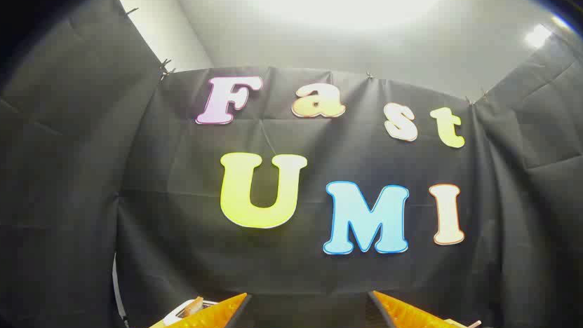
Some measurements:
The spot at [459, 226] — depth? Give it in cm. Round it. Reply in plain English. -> The spot at [459, 226] sits about 78 centimeters away.
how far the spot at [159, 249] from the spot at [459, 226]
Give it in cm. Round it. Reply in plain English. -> Around 124 centimeters.
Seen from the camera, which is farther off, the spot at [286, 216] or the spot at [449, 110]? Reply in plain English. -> The spot at [449, 110] is the more distant one.
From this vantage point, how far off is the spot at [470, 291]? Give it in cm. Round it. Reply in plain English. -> Roughly 65 centimeters.
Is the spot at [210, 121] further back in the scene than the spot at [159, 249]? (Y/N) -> Y
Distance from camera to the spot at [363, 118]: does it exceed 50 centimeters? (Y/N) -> Y
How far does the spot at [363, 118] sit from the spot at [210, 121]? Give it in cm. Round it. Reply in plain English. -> It comes to 64 centimeters.
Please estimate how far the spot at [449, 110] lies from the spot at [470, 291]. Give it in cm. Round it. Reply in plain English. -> approx 110 centimeters
